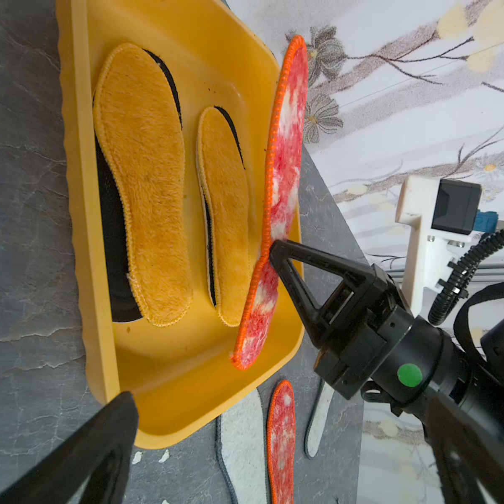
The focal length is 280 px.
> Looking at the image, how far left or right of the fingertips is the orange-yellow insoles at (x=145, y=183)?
The sideways correction needed to align the end effector with the orange-yellow insoles at (x=145, y=183) is 115 millimetres to the left.
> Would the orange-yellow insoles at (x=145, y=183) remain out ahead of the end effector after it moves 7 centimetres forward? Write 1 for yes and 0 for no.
1
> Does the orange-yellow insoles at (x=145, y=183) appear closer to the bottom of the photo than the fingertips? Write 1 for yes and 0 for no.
0.
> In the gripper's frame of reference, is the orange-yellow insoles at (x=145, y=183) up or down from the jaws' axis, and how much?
The up/down move of the end effector in its own frame that lines it up with the orange-yellow insoles at (x=145, y=183) is 29 millimetres up.
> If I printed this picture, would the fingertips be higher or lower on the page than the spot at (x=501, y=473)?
In the picture, the fingertips appear higher than the spot at (x=501, y=473).
